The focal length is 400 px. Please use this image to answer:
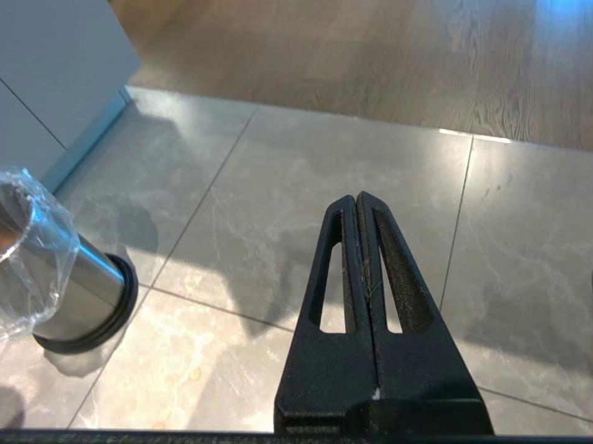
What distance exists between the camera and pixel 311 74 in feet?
3.815

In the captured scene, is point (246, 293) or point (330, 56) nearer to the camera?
point (246, 293)

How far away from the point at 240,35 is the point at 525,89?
888 millimetres

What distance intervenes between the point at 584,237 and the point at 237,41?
44.40 inches

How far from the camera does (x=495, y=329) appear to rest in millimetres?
689

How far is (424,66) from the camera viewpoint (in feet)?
3.661

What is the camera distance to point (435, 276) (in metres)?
0.766

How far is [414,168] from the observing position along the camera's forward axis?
923mm

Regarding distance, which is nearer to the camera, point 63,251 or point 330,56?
point 63,251

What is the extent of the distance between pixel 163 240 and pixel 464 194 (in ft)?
2.263

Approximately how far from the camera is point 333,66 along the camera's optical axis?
1170 mm

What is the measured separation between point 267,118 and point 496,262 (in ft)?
2.252

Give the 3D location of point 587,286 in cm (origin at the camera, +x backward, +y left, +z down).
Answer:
(-69.7, -54.9, 12.2)

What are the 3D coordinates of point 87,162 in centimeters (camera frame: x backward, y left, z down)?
(-110.0, 55.6, -15.9)

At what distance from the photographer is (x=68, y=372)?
2.628 feet

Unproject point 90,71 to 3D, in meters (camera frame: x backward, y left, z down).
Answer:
(-1.003, 0.500, -0.369)

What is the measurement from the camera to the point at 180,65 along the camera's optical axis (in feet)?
4.201

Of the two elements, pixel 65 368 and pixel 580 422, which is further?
pixel 65 368

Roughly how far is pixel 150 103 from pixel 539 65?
1.114m

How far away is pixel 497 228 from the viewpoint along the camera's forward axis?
79.6 centimetres

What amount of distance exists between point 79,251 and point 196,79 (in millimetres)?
692

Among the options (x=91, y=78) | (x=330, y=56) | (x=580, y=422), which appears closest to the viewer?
(x=580, y=422)

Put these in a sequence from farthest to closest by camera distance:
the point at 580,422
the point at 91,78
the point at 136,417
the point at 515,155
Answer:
the point at 91,78 > the point at 515,155 > the point at 136,417 > the point at 580,422
